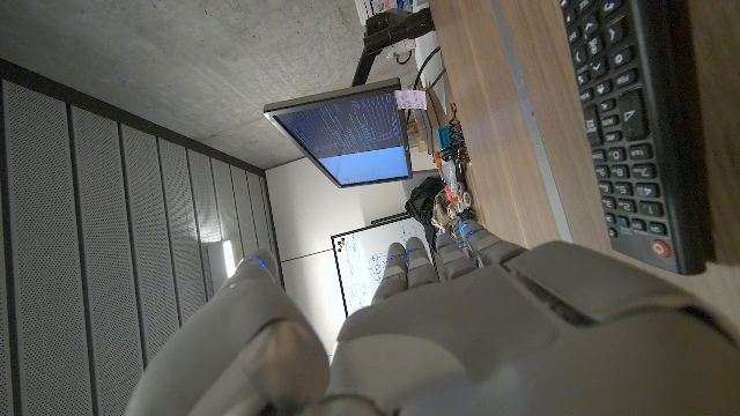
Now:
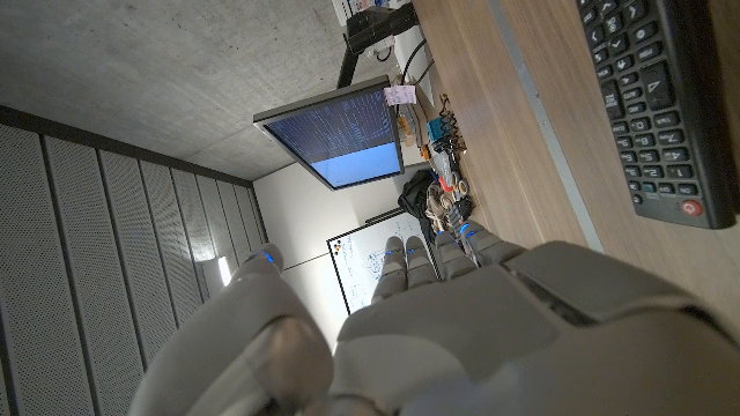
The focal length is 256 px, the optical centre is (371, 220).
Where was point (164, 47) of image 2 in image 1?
[190, 31]
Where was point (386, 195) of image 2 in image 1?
[394, 198]
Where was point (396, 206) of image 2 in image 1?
[402, 210]
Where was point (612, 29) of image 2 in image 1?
[593, 51]
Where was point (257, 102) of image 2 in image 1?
[275, 92]
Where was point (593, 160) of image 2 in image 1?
[579, 186]
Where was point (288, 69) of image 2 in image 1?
[308, 64]
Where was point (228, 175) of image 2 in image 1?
[242, 161]
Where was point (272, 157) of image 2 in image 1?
[286, 148]
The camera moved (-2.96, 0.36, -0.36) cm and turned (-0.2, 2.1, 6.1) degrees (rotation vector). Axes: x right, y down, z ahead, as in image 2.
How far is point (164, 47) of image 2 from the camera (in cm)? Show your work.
Match in image 1: (190, 31)
Lens distortion: small, but non-square pixels can throw off triangulation
Estimated depth: about 105.9 cm
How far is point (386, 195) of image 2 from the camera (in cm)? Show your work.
Match in image 1: (394, 198)
Lens distortion: small
Without the rotation = (394, 198) rotated by (0.2, -2.1, -6.1) degrees = (382, 195)
Parallax in x = 382 - 386 = -4 px, too small to triangulate
Estimated depth: about 232.1 cm
